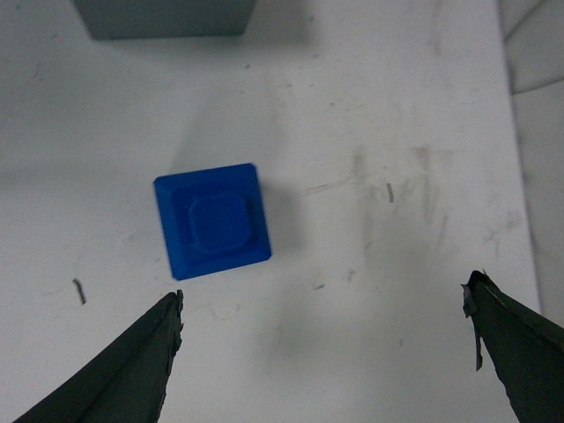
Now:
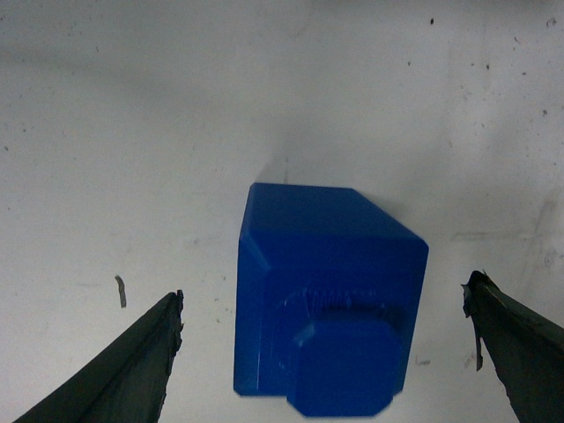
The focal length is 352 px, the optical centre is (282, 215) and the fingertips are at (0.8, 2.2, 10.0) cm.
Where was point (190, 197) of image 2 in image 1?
[119, 206]
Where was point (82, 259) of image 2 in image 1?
[42, 274]
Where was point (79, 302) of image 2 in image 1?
[46, 310]
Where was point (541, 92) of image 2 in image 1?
[326, 93]
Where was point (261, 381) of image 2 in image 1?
[185, 260]
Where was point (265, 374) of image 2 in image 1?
[185, 253]
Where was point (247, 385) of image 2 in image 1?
[177, 268]
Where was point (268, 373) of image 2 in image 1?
[187, 254]
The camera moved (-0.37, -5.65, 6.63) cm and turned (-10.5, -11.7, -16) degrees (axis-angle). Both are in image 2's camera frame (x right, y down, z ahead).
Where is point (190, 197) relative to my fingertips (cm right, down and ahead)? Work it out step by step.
In image 1: (119, 206)
Lens distortion: small
Without the rotation = (119, 206) rotated by (10.5, 11.7, 16) degrees = (213, 110)
Shift in y = 110 − 197 = -87 px
Pixels from centre = 110 − 215 = -105 px
Depth = (focal length × move down − pixels from centre × move ahead) ÷ shift = (352 × (-5.65) − (-105) × 6.63) ÷ (-87) = (-1988.8 − (-696.15)) ÷ (-87) = -1292.65 ÷ (-87) = 14.9 cm
Right of the camera = (x − centre x) × depth ÷ focal length = (190 − 282) × 14.9 ÷ 352 = -3.9 cm
Down from the camera = (y − centre y) × depth ÷ focal length = (197 − 215) × 14.9 ÷ 352 = -0.8 cm
Offset = (right, down, depth) − fingertips = (-3.9, -0.8, 14.9) − (0.8, 2.2, 10.0) = (-4.7, -3.0, 4.9) cm
Between the fingers? no
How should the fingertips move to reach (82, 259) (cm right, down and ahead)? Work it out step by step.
In image 1: (42, 274)
Lens distortion: small
Without the rotation = (42, 274) rotated by (10.5, 11.7, 16) degrees = (137, 155)
Shift in y = 155 − 259 = -104 px
Pixels from centre = 155 − 215 = -60 px
Depth = (focal length × move down − pixels from centre × move ahead) ÷ shift = (352 × (-5.65) − (-60) × 6.63) ÷ (-104) = (-1988.8 − (-397.8)) ÷ (-104) = -1591 ÷ (-104) = 15.3 cm
Right of the camera = (x − centre x) × depth ÷ focal length = (82 − 282) × 15.3 ÷ 352 = -8.7 cm
Down from the camera = (y − centre y) × depth ÷ focal length = (259 − 215) × 15.3 ÷ 352 = 1.9 cm
Offset = (right, down, depth) − fingertips = (-8.7, 1.9, 15.3) − (0.8, 2.2, 10.0) = (-9.5, -0.3, 5.3) cm
Between the fingers? no
